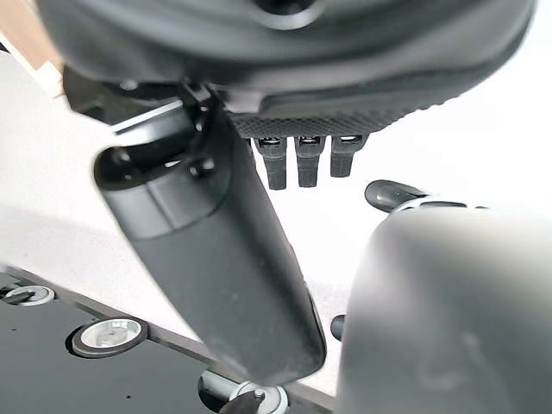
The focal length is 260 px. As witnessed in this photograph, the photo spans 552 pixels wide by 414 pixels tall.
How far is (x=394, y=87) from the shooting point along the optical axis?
0.06 meters

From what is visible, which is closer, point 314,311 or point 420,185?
point 314,311

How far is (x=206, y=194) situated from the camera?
6.1 centimetres

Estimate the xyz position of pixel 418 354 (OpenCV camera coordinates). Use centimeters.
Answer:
(3.6, 3.5, 6.6)

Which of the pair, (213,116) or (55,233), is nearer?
(213,116)

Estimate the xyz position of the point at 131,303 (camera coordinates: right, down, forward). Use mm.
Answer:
(-450, 272, 811)

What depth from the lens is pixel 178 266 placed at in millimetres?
67

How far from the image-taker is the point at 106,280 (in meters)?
0.84

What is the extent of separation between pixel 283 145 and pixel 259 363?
99mm

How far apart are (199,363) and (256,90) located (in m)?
0.76

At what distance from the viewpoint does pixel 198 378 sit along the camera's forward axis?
0.63 m

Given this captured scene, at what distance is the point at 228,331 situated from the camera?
0.273 feet

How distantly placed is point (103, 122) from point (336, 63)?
0.06 metres

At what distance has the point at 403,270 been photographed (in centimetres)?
8.9

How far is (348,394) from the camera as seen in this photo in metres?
0.07

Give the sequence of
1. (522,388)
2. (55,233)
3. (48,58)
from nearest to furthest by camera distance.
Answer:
(522,388)
(48,58)
(55,233)

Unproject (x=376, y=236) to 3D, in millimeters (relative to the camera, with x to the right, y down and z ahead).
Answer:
(63, 13, 163)

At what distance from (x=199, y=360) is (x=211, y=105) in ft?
2.49

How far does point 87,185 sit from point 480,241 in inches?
40.42

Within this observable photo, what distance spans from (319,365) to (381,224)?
9.6 cm

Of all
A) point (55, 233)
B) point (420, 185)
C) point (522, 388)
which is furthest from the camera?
point (55, 233)

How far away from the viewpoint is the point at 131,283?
2.638ft
